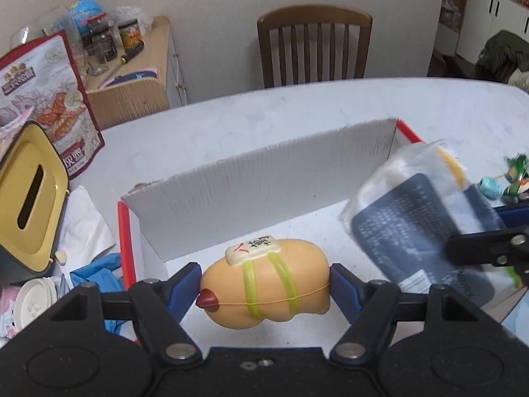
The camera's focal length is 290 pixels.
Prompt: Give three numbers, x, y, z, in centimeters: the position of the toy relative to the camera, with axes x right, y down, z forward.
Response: (-0.1, 4.1, 13.7)

